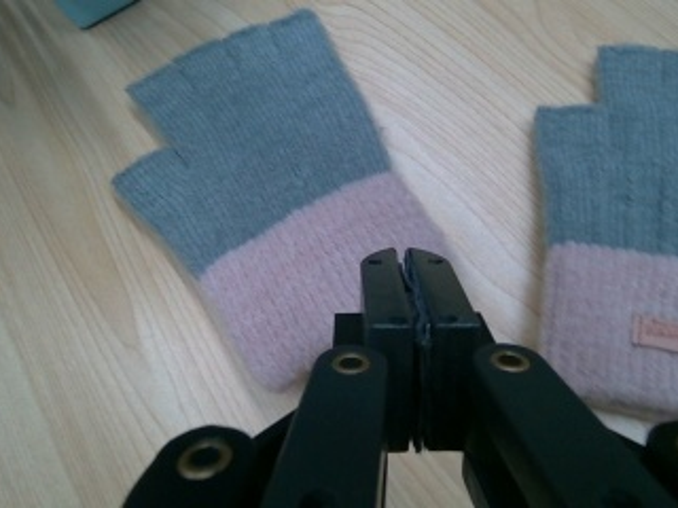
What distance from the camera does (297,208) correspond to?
0.615ft

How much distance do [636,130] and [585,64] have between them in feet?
0.147

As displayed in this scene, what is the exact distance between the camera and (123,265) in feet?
0.616

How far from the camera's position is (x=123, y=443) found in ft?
0.534

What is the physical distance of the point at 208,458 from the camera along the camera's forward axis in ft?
0.184

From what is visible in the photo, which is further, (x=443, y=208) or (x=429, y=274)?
(x=443, y=208)

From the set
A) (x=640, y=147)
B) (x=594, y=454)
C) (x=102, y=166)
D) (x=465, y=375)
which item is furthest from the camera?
(x=102, y=166)

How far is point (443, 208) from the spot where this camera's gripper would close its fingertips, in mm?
80

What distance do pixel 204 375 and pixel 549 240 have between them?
13.6 centimetres

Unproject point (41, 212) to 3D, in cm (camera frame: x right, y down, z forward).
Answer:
(-12.6, -1.8, 20.1)

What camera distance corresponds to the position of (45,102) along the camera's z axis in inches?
8.79

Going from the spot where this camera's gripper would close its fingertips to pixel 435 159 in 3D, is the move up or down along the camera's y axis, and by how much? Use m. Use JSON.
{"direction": "up", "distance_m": 0.046}

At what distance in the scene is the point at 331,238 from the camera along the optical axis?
7.15 inches

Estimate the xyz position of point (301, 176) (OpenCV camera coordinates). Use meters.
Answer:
(-0.015, -0.032, 0.192)

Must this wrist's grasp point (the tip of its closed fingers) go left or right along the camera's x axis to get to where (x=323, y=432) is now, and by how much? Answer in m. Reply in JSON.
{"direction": "left", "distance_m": 0.016}

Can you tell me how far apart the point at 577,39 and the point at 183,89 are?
182 mm

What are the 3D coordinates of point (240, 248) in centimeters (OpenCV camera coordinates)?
(-3.8, -0.2, 18.3)

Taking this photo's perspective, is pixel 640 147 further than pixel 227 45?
No

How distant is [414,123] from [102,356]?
0.508 ft

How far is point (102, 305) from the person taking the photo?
182 millimetres

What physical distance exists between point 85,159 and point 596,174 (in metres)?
0.214

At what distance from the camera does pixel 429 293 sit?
0.087 m

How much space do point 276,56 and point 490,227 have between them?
124 millimetres

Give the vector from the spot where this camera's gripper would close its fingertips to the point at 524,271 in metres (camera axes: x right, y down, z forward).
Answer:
(0.055, 0.000, 0.058)

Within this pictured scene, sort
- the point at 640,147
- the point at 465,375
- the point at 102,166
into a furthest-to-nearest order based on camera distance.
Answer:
the point at 102,166
the point at 640,147
the point at 465,375

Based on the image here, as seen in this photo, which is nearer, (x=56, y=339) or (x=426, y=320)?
(x=426, y=320)

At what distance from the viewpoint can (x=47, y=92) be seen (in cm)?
22.6
